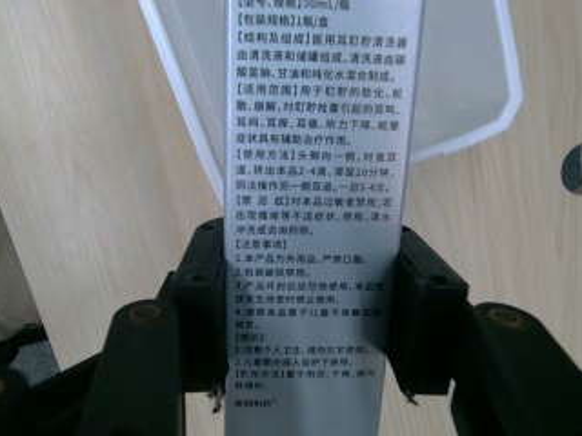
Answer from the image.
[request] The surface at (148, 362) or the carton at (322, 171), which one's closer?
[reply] surface at (148, 362)
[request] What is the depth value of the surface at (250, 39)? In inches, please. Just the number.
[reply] 2.8
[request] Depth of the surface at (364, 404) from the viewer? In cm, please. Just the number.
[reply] 9.1
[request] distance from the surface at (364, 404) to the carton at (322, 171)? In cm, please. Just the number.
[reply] 5.4
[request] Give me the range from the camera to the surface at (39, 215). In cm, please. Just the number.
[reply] 31.0
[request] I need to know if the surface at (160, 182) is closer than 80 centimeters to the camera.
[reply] yes
